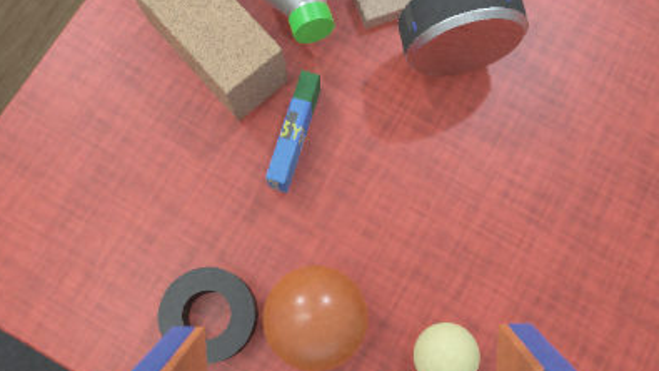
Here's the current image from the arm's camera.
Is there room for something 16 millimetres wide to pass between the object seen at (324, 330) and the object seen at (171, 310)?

no

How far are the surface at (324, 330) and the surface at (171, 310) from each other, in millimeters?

113

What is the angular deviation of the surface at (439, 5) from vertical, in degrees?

57

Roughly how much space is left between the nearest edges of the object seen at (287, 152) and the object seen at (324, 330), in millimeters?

59

